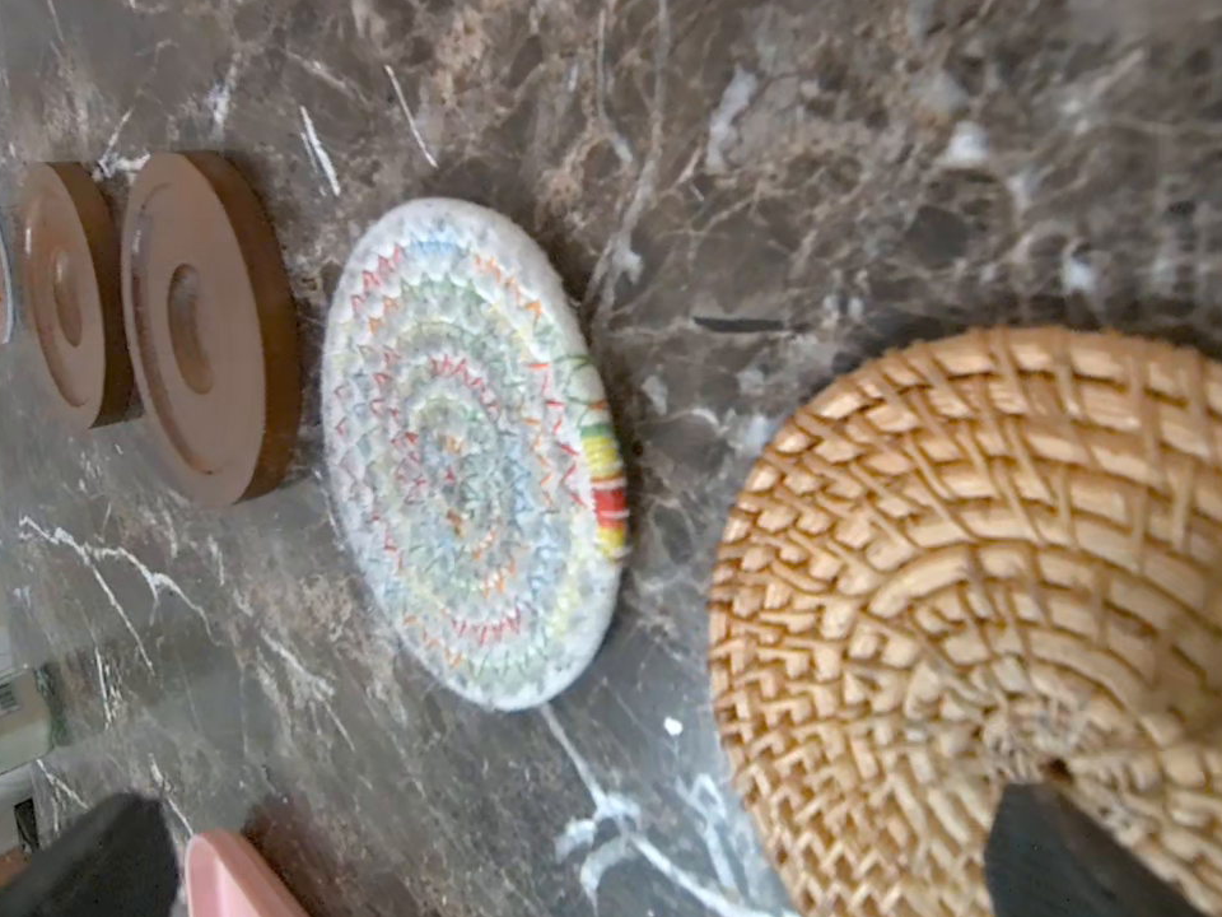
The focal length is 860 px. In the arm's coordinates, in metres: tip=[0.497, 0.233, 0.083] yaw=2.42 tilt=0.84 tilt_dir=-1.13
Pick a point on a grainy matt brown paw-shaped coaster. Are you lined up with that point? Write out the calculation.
Grainy matt brown paw-shaped coaster: at (204, 266)
Spot straight below the gripper: (824, 654)
Offset right in the picture ≈ -0.211 m
Offset up in the picture ≈ 0.045 m
Picture right, in the arm's axes = (cos(yaw), sin(yaw)) = (cos(2.42), sin(2.42)) = (-0.751, 0.661)
Picture up, in the arm's axes = (-sin(yaw), cos(yaw)) = (-0.661, -0.751)
Move = offset right · picture right + offset up · picture up = -0.211 · (-0.751, 0.661) + 0.045 · (-0.661, -0.751) = (0.129, -0.173) m
Goal = tip + move = (0.497, 0.233) + (0.129, -0.173) = (0.626, 0.060) m
Length of the move = √(0.129² + (-0.173)²) = 0.216 m
Lined up (within 0.02 m)? 0.216 ≥ 0.02, so no
